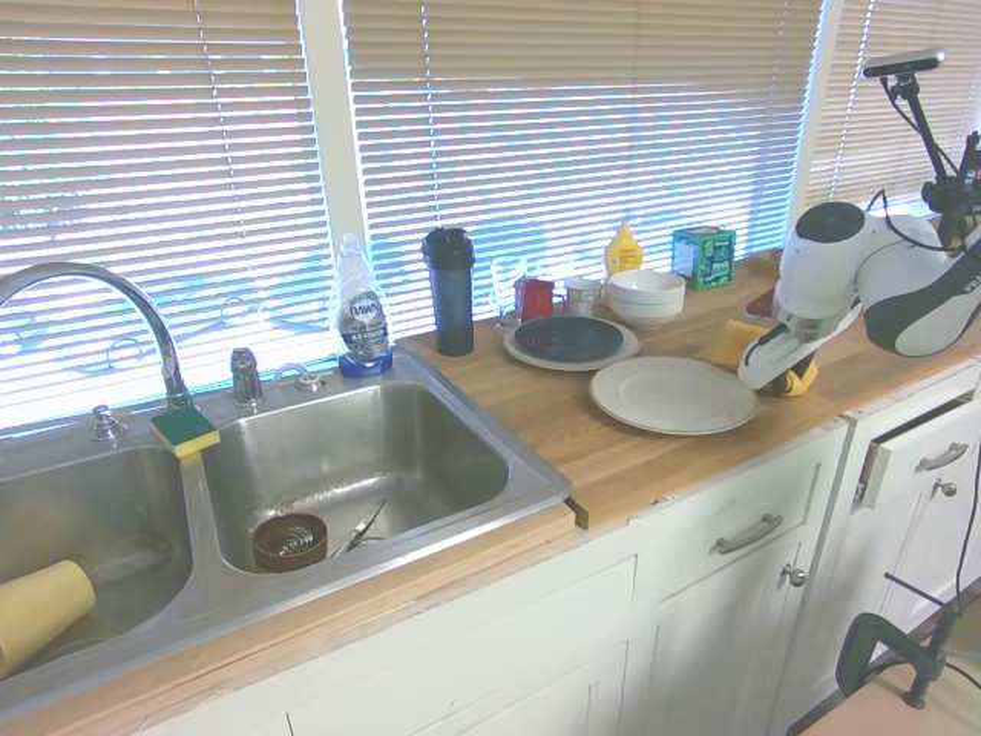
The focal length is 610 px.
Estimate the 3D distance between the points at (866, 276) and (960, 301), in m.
0.105
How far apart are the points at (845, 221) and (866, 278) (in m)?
0.077
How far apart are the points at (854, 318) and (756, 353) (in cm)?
18.6
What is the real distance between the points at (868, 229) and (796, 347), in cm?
20.7
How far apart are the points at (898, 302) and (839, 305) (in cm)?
10.4
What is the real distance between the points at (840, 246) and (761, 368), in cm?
20.1
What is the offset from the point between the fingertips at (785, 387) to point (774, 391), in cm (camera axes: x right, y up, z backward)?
-2.7, -0.7, 2.1
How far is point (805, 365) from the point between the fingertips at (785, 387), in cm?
5.6
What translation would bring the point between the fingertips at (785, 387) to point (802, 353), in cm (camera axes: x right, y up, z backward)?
-2.5, 5.2, 10.2
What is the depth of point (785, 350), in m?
0.833
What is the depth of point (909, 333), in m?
0.666
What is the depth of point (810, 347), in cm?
87.1
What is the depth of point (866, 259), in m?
0.726
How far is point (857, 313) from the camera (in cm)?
87.4
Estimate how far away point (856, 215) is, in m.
0.695
